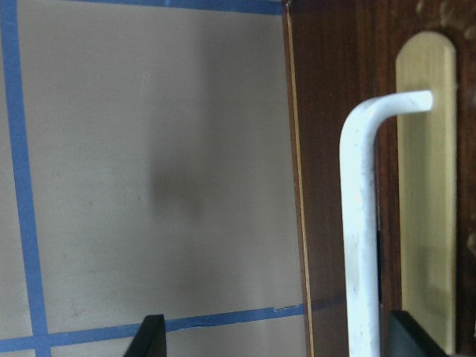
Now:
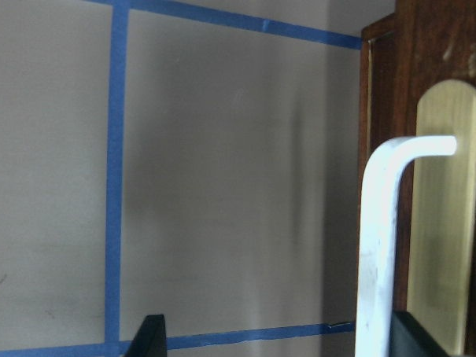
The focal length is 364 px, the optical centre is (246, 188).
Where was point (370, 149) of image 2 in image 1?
[298, 122]
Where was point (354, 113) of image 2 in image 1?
[281, 85]
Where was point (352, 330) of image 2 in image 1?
[302, 314]
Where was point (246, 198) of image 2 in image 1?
[167, 184]
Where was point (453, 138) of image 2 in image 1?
moved
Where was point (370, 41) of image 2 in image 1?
[287, 4]
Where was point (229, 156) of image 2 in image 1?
[143, 142]
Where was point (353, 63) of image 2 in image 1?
[275, 30]
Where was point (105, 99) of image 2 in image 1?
[2, 94]
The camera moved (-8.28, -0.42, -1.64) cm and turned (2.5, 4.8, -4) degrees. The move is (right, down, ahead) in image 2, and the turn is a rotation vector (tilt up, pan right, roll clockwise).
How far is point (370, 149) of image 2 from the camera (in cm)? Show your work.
Same point in image 1: (298, 122)
Lens distortion: small
With the camera's turn undone = (298, 122) rotated by (-2.5, -4.8, 4) degrees = (271, 141)
Shift in x = 271 − 370 = -99 px
Pixels from centre = 271 − 246 = 25 px
Depth = (focal length × move right − pixels from centre × move ahead) ÷ shift = (364 × (-8.28) − 25 × (-1.64)) ÷ (-99) = (-3013.92 − (-41)) ÷ (-99) = -2972.92 ÷ (-99) = 30.0 cm
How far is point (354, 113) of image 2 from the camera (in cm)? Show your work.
Same point in image 1: (281, 85)
Lens distortion: small
With the camera's turn undone = (281, 85) rotated by (-2.5, -4.8, 4) degrees = (257, 104)
Shift in x = 257 − 354 = -97 px
Pixels from centre = 257 − 246 = 11 px
Depth = (focal length × move right − pixels from centre × move ahead) ÷ shift = (364 × (-8.28) − 11 × (-1.64)) ÷ (-97) = (-3013.92 − (-18.04)) ÷ (-97) = -2995.88 ÷ (-97) = 30.9 cm
